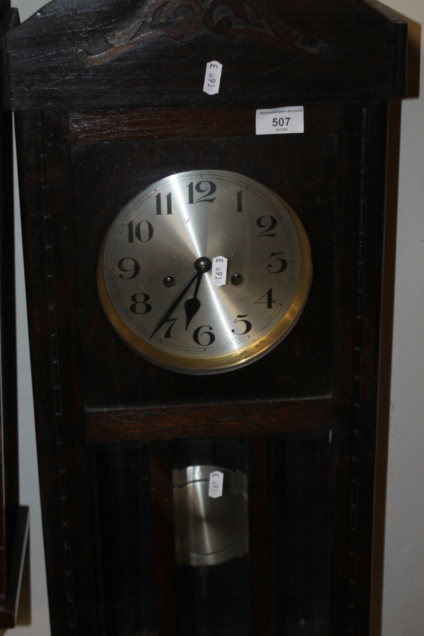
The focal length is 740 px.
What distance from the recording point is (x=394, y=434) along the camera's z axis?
1.38 meters

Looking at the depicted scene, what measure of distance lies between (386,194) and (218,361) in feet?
1.57

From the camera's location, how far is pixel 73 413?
3.28ft

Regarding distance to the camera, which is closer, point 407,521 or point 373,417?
point 373,417

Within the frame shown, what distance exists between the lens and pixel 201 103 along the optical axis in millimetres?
928

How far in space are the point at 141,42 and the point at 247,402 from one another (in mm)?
476

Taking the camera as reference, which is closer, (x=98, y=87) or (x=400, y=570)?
(x=98, y=87)

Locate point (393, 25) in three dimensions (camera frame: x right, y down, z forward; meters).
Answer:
(0.23, -0.36, 0.93)

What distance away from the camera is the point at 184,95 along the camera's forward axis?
92 cm

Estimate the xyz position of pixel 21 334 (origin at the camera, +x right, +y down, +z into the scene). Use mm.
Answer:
(-328, 29, 1289)

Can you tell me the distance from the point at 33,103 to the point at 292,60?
1.05 ft

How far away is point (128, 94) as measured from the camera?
36.1 inches

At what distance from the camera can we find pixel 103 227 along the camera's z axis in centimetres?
96

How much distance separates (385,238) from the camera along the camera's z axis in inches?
50.7

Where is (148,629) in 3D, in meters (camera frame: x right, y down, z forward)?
(-0.10, 0.47, 1.10)

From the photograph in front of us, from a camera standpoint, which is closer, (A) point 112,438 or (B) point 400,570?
(A) point 112,438

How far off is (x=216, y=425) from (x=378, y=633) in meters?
0.74

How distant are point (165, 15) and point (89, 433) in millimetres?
539

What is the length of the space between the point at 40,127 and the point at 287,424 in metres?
0.50

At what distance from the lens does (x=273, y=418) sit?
1021 millimetres

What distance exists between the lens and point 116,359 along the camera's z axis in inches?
39.1
